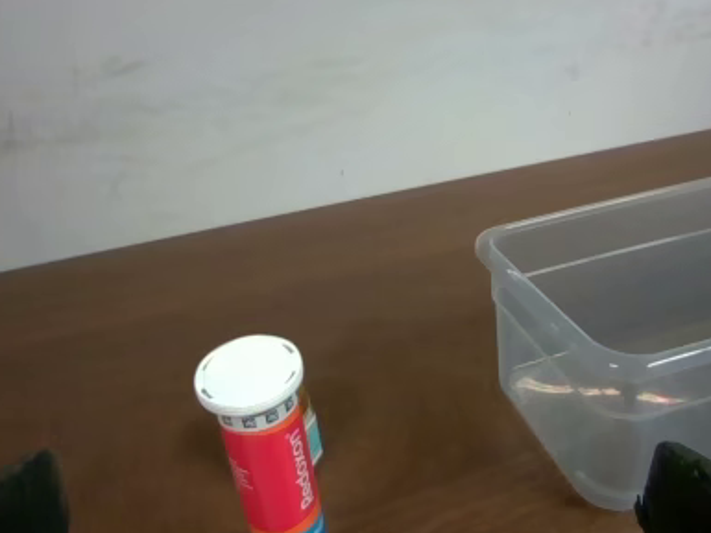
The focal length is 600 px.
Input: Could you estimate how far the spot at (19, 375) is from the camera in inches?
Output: 17.2 inches.
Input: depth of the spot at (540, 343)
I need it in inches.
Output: 10.8 inches.
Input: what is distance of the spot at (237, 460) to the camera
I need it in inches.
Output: 7.5 inches.
